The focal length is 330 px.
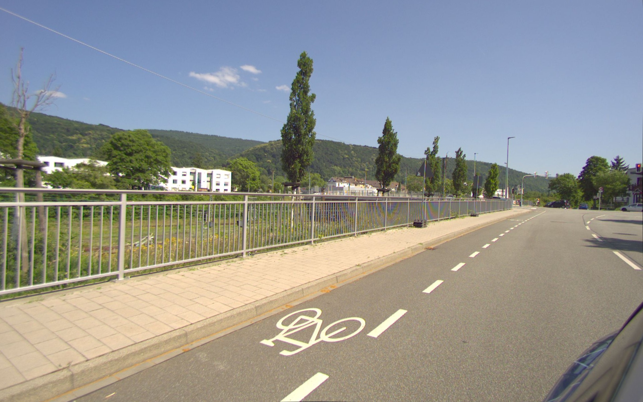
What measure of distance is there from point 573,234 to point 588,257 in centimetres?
672

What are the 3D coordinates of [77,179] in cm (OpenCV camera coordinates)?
(-5151, -368, 7140)

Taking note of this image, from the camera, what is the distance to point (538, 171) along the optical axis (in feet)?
190

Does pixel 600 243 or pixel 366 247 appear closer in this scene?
pixel 366 247

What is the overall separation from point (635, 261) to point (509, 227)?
8.99 meters

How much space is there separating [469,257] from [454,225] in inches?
314

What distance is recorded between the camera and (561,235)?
1357 cm

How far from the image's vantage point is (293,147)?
428 inches

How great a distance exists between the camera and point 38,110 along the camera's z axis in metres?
5.66

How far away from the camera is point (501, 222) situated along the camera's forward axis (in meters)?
20.1

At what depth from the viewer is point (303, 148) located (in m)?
10.9

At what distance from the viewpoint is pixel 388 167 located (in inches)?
676

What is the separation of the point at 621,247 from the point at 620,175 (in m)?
69.2

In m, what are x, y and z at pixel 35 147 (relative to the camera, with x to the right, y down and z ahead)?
(-57.04, -9.69, 67.25)

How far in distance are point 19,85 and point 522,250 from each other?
39.0ft

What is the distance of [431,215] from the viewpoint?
1777 centimetres

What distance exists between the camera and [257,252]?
322 inches

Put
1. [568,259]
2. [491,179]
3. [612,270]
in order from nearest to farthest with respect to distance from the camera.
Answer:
[612,270] → [568,259] → [491,179]

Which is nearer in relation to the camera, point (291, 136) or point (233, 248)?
point (233, 248)

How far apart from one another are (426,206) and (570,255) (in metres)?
8.31

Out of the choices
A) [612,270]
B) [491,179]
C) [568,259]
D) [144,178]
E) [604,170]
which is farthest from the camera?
[144,178]

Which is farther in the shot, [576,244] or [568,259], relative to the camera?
[576,244]

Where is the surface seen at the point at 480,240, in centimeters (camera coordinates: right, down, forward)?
(565, 144, 1154)
